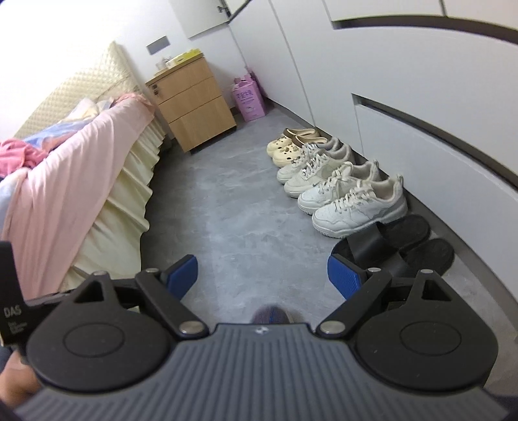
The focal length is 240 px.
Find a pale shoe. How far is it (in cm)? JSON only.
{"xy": [285, 173], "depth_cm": 92.2}
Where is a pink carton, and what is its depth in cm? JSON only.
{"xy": [247, 94], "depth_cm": 154.4}
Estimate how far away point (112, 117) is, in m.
0.957
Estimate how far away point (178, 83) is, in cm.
129.3
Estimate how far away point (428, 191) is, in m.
0.471
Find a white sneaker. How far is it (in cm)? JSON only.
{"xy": [371, 202], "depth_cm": 57.7}
